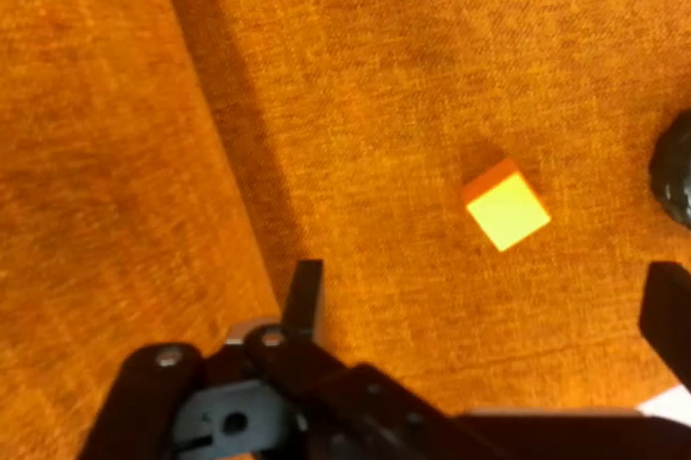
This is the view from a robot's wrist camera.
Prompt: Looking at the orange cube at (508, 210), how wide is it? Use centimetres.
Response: approx. 2.6cm

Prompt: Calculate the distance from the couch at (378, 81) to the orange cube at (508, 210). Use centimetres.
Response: approx. 7.7cm

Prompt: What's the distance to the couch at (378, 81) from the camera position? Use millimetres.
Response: approx. 248mm

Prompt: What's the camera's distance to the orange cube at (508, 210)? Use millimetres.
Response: approx. 235mm

